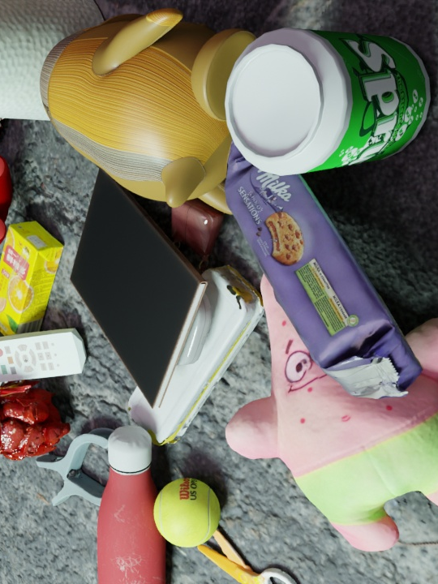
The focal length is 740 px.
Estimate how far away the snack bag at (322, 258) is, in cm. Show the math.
Edges: (233, 146), (387, 396)
Real size ≈ 20.7 cm
Apparent size = √((387 - 233)² + (396 - 146)²) = 294 px
Depth = focal length · real size / apparent size = 740 · 20.7 / 294 = 52.1 cm
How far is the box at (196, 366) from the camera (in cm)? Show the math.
Edges: (244, 277), (146, 430)
Real size ≈ 17.3 cm
Apparent size = √((244 - 146)² + (430 - 277)²) = 182 px
Depth = focal length · real size / apparent size = 740 · 17.3 / 182 = 70.3 cm
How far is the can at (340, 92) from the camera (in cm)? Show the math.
Edges: (224, 101), (430, 101)
Real size ≈ 13.7 cm
Apparent size = 430 - 224 = 206 px
Depth = focal length · real size / apparent size = 740 · 13.7 / 206 = 49.2 cm
